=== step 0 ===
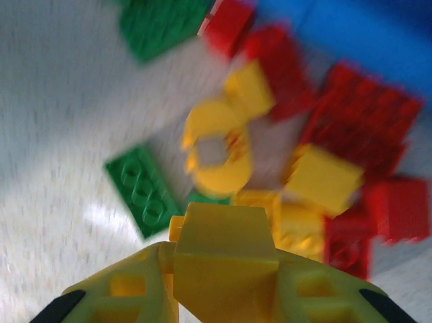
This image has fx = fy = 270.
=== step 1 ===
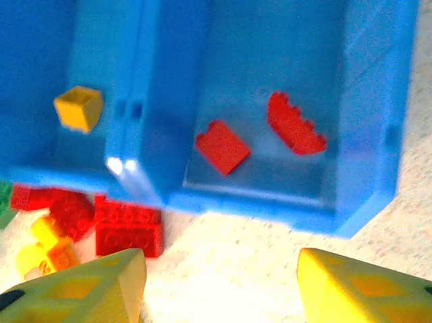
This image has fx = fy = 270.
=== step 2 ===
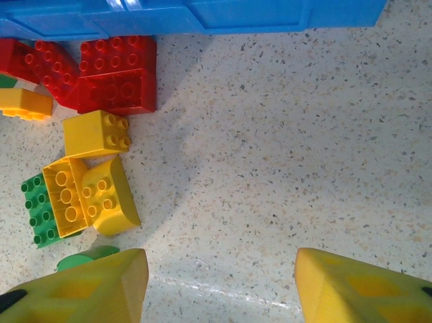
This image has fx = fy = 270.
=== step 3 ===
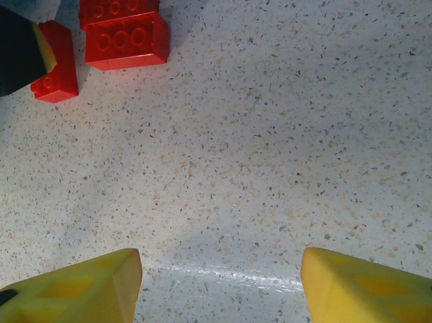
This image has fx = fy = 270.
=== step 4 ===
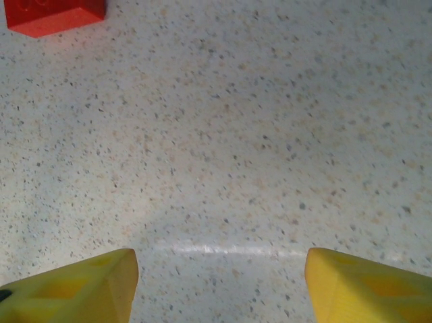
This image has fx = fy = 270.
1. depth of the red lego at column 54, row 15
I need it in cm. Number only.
16.1
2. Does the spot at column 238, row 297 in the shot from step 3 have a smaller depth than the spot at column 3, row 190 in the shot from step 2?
Yes.
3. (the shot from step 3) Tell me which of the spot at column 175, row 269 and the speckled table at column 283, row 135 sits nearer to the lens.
speckled table at column 283, row 135
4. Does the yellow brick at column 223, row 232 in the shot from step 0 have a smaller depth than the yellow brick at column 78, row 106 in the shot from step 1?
Yes.
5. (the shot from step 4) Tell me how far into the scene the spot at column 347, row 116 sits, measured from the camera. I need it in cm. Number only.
13.5
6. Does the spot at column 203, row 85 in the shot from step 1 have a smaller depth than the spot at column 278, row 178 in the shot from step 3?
No.
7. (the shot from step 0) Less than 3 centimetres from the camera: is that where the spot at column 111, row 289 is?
No.
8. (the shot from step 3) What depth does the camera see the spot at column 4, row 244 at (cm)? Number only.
27.2
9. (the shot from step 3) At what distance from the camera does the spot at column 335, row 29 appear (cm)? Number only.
16.8
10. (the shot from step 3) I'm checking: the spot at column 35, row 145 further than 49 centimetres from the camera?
No.
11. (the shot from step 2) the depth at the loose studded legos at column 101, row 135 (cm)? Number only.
20.2
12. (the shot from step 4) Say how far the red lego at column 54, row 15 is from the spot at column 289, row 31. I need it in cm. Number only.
14.2
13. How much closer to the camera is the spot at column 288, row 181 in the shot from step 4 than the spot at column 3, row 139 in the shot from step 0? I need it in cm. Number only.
6.1
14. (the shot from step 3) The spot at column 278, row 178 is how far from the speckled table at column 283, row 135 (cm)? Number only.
3.0
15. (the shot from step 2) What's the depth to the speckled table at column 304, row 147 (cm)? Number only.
18.8
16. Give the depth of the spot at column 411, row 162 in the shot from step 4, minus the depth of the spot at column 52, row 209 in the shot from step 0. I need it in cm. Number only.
-8.4
